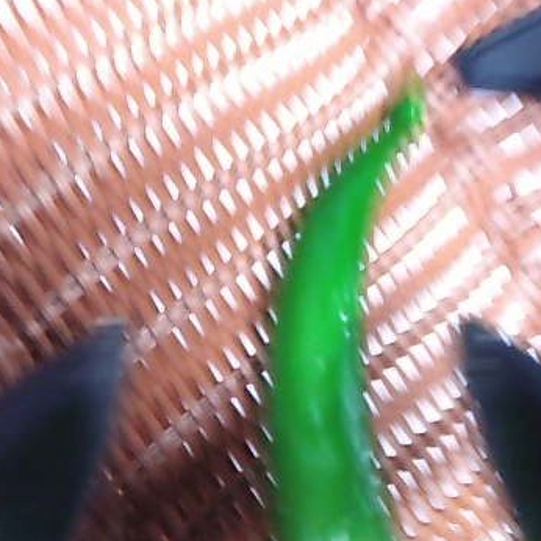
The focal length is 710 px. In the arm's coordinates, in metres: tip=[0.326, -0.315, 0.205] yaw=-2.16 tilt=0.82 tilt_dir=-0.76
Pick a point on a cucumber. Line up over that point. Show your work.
Cucumber: at (330, 415)
Where the gripper would land: (272, 370)
Offset right in the image ≈ 0.011 m
Offset up in the image ≈ -0.009 m
Image right, in the arm's axes = (cos(yaw), sin(yaw)) = (cos(-2.16), sin(-2.16)) = (-0.556, -0.831)
Image up, in the arm's axes = (-sin(yaw), cos(yaw)) = (0.831, -0.556)
Move = offset right · image right + offset up · image up = 0.011 · (-0.556, -0.831) + (-0.009) · (0.831, -0.556) = (-0.014, -0.004) m
New position = tip + move = (0.326, -0.315) + (-0.014, -0.004) = (0.312, -0.319) m
Length of the move = √((-0.014)² + (-0.004)²) = 0.015 m
Already lined up (within 0.02 m)? 0.015 < 0.02, so yes
